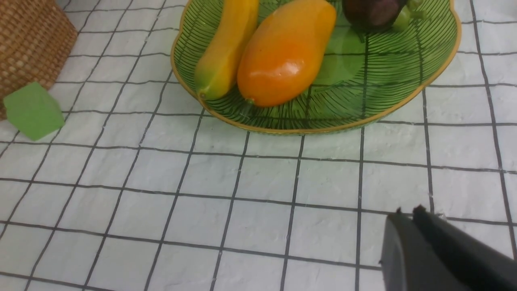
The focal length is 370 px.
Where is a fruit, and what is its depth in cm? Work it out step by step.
Position in the image: (282, 55)
Edge pixels: (250, 39), (321, 63)
Span in the image = sqrt((321 - 250)^2 + (63 - 39)^2) = 75 px
Real span ≈ 6.3 cm
Depth = focal length * real span / span in the image = 370 * 6.3 / 75 = 31.1 cm
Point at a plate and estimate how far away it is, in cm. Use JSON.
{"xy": [379, 66], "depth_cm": 33.1}
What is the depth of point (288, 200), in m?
0.28
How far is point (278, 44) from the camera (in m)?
0.30
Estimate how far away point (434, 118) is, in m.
0.29
